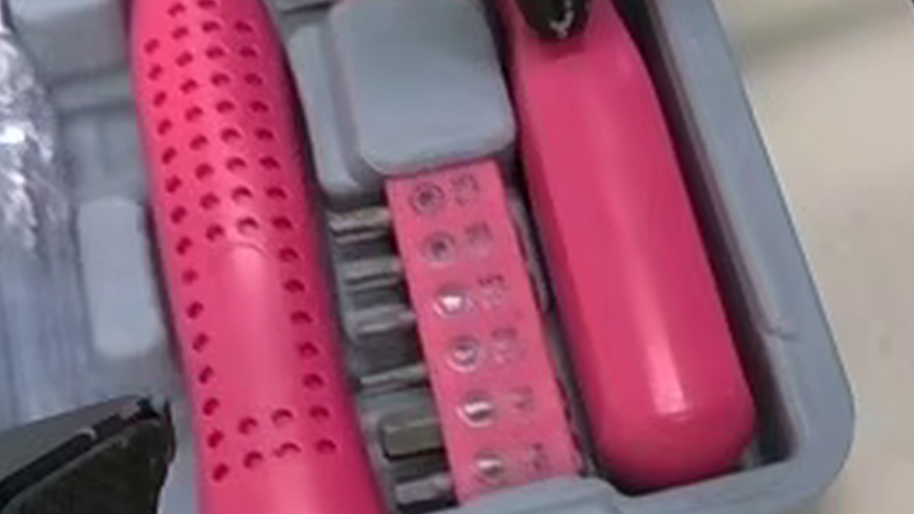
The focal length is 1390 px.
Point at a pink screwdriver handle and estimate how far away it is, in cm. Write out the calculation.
Location: (285, 473)
Opposite edges: (167, 269), (320, 233)
Size in the image = √((320 - 167)² + (269 - 233)²) = 157 px
True size ≈ 2.0 cm
Depth = focal length · true size / size in the image = 1390 · 2.0 / 157 = 17.7 cm
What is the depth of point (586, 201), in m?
0.181
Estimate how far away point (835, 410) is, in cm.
17.1
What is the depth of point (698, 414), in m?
0.169
